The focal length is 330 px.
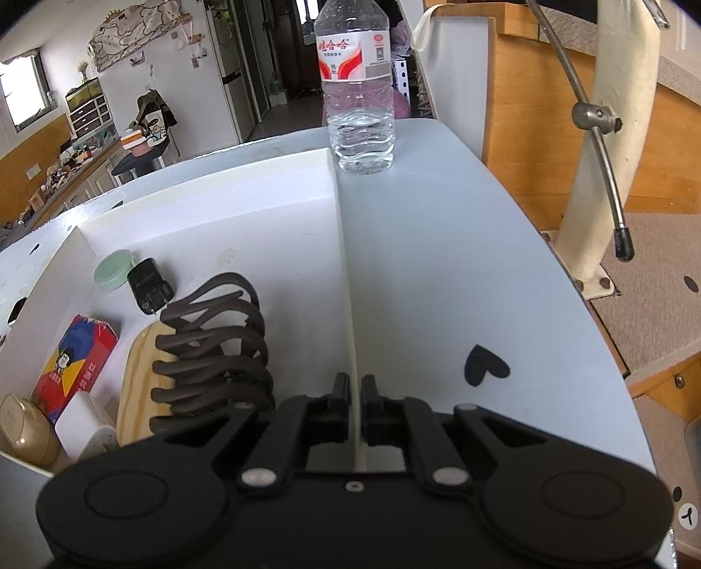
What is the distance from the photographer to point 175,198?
265mm

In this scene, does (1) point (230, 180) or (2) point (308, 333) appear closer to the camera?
(2) point (308, 333)

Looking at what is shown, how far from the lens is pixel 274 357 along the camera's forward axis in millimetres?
180

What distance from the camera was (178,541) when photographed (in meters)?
0.035

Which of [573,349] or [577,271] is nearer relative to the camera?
[573,349]

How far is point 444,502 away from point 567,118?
39.1cm

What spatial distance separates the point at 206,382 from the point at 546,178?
40.0cm

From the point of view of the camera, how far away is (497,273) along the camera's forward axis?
0.671 ft

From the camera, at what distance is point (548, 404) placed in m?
0.142

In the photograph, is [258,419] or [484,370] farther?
[484,370]

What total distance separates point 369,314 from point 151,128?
7.041 feet

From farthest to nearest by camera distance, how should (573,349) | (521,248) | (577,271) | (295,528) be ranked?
1. (577,271)
2. (521,248)
3. (573,349)
4. (295,528)

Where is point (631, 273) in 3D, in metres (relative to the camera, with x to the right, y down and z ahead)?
(0.280, -0.030, 0.243)

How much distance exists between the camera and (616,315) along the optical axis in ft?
0.712

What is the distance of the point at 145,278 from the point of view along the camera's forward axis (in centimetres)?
21.1

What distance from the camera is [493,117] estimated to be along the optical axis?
0.274 m

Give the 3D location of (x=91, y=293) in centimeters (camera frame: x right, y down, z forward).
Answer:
(-26.4, -0.9, 24.6)

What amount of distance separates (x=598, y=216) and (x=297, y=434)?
264 millimetres

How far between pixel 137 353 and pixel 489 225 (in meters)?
0.265

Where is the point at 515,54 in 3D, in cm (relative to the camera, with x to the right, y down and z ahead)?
(15.4, -23.9, 21.7)

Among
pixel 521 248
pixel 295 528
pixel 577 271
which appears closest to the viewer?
pixel 295 528

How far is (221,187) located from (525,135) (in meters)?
0.317

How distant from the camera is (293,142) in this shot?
0.405 m
